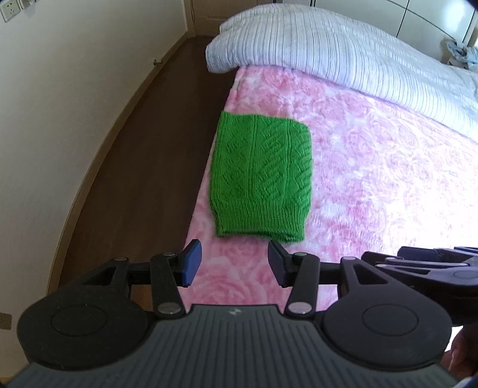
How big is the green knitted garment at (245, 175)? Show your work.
True span ≈ 20.5 cm
Edge pixels: (210, 172), (310, 181)
Span in pixels = √((310 − 210)² + (181 − 172)²) = 100 px
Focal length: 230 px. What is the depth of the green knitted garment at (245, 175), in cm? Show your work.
Distance from the camera = focal length × true span / span in pixels = 230 × 20.5 / 100 = 47.1 cm
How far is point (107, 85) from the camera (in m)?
1.043
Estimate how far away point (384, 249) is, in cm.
41.6
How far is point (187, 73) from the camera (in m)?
1.531
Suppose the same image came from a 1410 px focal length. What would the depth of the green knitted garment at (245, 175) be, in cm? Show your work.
Distance from the camera = focal length × true span / span in pixels = 1410 × 20.5 / 100 = 289.1 cm
